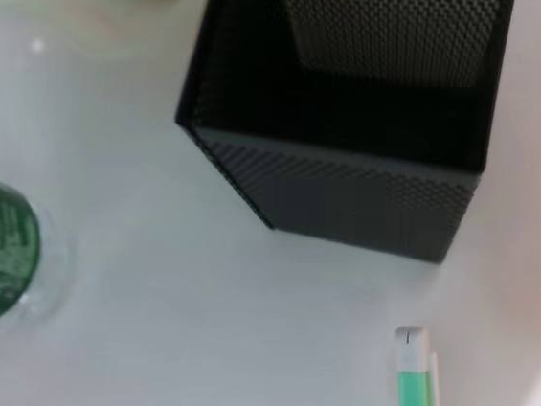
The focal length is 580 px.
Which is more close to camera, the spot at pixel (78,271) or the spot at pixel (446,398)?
That would be the spot at pixel (446,398).

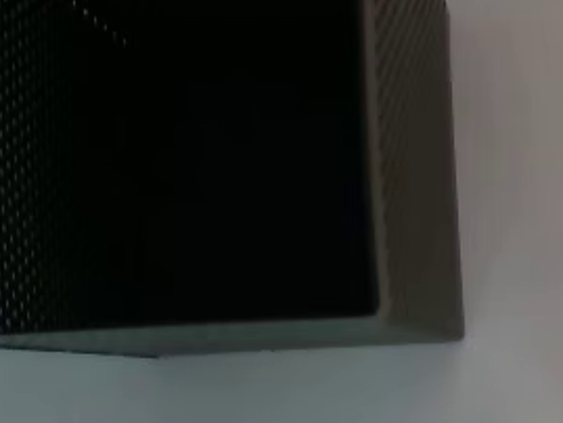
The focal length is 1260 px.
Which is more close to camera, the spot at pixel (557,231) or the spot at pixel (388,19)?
That would be the spot at pixel (388,19).

